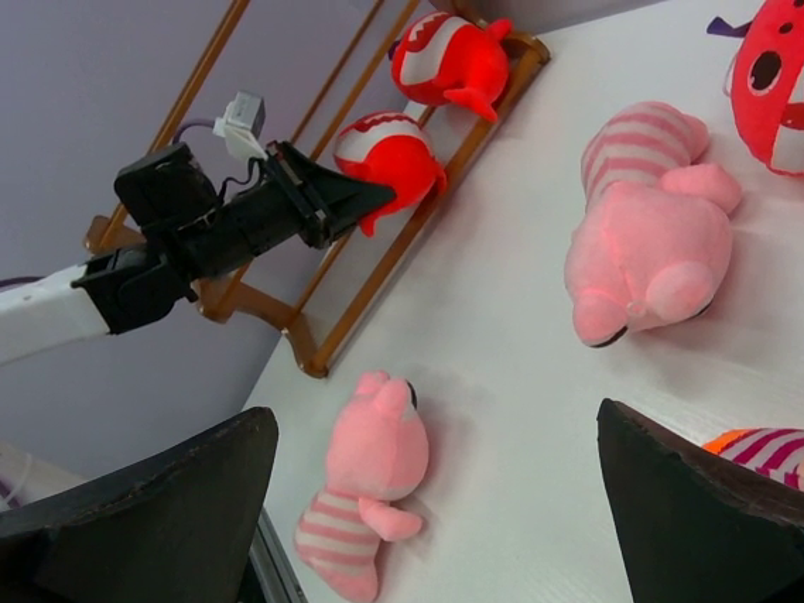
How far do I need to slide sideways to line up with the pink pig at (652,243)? Roughly 123 mm to the right.
